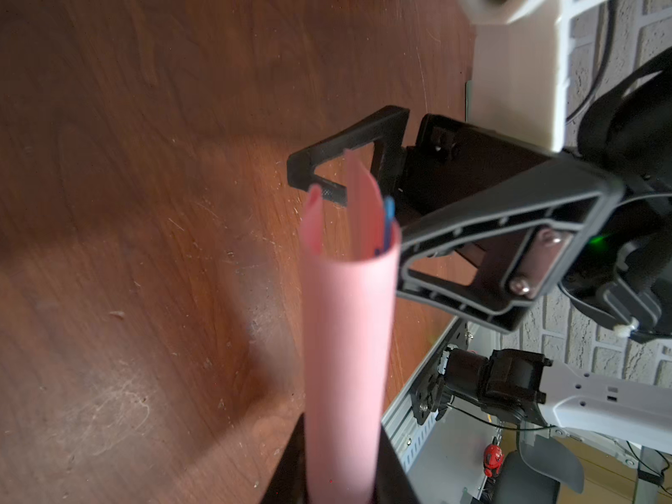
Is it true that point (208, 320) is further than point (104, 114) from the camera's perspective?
Yes

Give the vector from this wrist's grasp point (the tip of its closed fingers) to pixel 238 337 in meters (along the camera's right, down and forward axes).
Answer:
(-0.071, 0.005, 0.109)

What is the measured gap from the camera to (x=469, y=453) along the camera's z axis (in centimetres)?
61.6

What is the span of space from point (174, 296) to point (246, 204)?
2.82 inches

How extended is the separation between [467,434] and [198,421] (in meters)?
0.617

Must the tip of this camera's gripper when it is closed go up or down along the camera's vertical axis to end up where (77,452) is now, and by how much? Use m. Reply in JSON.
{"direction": "down", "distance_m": 0.043}

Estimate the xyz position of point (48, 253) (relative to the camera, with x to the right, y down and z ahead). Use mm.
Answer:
(-132, 1, 133)

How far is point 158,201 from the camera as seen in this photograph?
16.2cm

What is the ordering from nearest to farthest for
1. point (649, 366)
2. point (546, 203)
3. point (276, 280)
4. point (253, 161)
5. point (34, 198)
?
1. point (546, 203)
2. point (34, 198)
3. point (253, 161)
4. point (276, 280)
5. point (649, 366)

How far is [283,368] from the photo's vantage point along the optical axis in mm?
234

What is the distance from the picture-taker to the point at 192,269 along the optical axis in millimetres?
177

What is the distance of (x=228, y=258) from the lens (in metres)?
0.193

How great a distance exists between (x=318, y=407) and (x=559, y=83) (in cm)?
13.7

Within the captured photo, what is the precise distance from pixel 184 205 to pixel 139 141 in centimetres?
3.7

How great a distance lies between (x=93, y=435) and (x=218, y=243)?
0.115 meters

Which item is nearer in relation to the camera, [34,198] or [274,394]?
[34,198]

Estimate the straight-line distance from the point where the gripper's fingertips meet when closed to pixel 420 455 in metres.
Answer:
0.442

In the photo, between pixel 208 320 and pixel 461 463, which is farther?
pixel 461 463

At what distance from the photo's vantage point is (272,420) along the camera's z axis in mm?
230

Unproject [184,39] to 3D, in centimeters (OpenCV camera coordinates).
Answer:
(-8.6, -11.3, 16.6)

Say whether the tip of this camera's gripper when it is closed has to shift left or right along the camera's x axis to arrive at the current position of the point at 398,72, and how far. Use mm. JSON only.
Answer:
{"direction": "right", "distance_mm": 66}

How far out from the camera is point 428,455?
0.460 m

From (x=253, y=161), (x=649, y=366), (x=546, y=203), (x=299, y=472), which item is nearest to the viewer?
(x=299, y=472)

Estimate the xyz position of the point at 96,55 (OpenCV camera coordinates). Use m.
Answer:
(-0.114, -0.088, 0.140)

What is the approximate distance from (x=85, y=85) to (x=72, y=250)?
0.074m

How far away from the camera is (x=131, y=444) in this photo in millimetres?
161

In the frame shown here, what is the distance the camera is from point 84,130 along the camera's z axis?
13.9 cm
